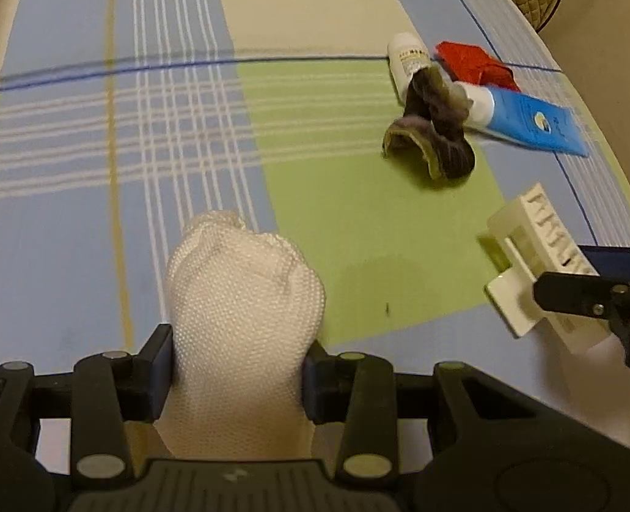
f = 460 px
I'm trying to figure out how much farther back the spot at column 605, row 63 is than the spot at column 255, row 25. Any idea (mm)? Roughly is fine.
399 millimeters
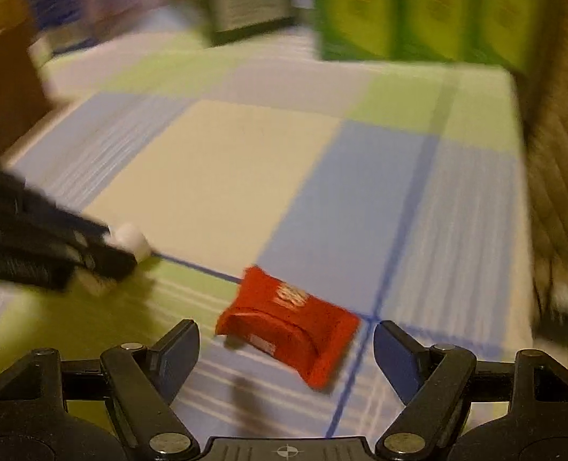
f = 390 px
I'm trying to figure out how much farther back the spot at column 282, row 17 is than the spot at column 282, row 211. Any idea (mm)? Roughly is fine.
190 millimeters
